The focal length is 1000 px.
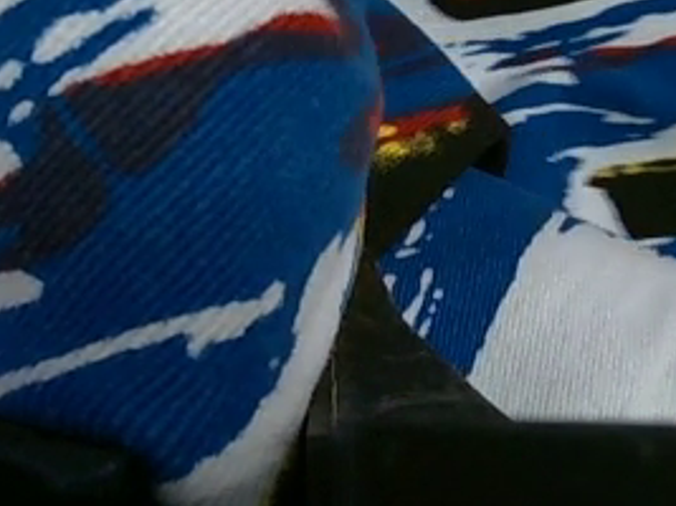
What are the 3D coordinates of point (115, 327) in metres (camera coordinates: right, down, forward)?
(-0.016, 0.005, 0.071)

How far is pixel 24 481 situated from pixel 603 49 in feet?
0.705

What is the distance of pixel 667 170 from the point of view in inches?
8.85

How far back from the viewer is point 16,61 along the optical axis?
2.82 inches

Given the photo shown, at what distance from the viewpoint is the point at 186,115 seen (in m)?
0.071

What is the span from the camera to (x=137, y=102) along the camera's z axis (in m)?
0.070

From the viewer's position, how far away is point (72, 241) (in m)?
0.071

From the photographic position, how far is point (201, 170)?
7.0cm

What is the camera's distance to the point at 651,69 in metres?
0.231

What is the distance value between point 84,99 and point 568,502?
0.049 m

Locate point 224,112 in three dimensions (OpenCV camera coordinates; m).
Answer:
(-0.008, -0.010, 0.071)

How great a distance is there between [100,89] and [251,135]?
11 millimetres

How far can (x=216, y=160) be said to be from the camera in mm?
71

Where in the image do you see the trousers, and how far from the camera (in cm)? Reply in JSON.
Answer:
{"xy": [112, 112], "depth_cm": 7.0}
